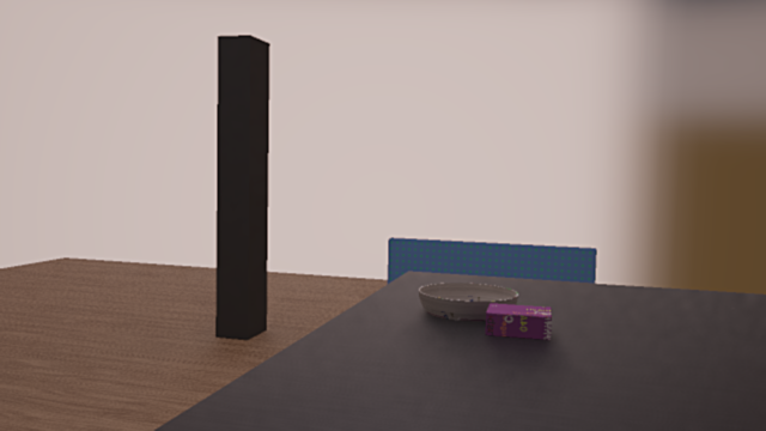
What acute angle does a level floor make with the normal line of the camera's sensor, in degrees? 4°
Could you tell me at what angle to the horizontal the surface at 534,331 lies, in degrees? 90°
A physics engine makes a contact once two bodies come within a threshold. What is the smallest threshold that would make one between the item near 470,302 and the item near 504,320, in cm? 0.8 centimetres
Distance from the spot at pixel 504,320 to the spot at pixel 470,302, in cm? 7.3 centimetres
